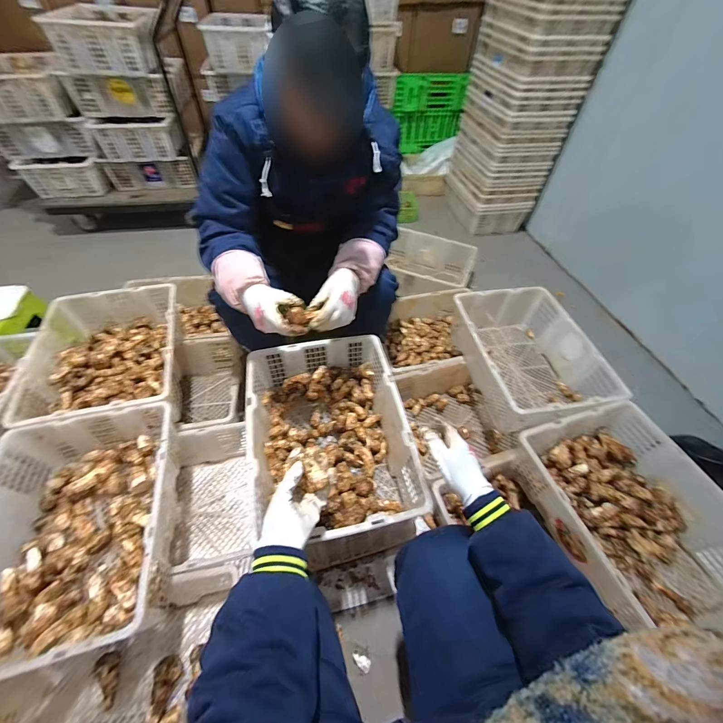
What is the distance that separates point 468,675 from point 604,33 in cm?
217.5

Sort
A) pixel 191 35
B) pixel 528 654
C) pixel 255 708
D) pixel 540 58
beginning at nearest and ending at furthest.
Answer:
pixel 255 708 → pixel 528 654 → pixel 540 58 → pixel 191 35

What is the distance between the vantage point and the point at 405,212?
2.393 metres

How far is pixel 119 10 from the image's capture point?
164.6 centimetres

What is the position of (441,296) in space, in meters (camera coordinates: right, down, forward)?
(0.370, -0.300, 1.506)

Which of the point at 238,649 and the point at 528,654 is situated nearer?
the point at 238,649

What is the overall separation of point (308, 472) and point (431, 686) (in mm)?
325

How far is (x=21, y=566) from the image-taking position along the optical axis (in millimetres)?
706

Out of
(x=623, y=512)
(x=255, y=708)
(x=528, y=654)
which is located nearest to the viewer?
(x=255, y=708)

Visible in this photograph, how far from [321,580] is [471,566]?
1.828 ft

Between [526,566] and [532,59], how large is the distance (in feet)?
6.254

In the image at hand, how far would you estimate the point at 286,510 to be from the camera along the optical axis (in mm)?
488

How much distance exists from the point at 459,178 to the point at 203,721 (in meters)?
2.405

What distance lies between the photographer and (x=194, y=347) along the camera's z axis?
120.3 cm

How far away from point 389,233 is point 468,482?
660 mm

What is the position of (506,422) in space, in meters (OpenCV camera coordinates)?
(0.448, 0.188, 0.999)

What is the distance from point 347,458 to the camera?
82.3 cm

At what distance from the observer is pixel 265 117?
2.287 feet

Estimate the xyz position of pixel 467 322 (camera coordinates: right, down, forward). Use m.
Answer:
(0.338, -0.123, 1.031)

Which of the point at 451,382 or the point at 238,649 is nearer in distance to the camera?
the point at 238,649

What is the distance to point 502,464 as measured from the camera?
3.056 feet

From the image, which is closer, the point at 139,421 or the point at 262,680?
the point at 262,680

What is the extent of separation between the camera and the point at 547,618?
15.73 inches
